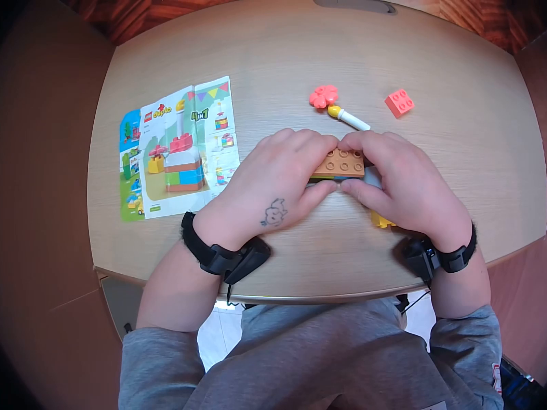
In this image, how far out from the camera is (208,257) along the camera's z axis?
0.667 feet

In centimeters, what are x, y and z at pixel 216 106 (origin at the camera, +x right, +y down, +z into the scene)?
(-8.7, -14.6, 28.2)

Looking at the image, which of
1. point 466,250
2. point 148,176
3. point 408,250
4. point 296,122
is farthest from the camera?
point 148,176

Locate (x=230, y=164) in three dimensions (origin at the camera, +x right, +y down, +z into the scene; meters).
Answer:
(-0.060, -0.055, 0.280)

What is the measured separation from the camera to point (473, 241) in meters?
0.156

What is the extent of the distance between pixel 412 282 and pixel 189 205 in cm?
35.2

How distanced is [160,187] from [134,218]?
3.14 inches

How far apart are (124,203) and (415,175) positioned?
42.5 centimetres

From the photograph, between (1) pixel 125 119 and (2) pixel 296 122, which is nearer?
(2) pixel 296 122

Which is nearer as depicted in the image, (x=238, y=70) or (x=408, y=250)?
(x=408, y=250)

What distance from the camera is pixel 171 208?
11.57 inches

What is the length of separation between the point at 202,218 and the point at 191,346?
0.628 feet

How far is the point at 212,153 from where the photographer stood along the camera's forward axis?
0.921 ft

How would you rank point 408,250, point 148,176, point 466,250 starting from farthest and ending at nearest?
point 148,176
point 408,250
point 466,250

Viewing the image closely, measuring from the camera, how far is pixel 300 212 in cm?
21.2

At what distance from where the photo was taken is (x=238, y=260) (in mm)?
239

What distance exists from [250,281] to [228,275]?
0.045m

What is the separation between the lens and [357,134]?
185mm

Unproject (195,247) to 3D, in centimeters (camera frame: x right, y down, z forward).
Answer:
(-8.2, 4.5, 20.7)

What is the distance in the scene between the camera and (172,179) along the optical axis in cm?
29.2

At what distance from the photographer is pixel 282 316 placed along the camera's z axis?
0.333 m

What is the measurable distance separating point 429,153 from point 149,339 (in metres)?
0.474
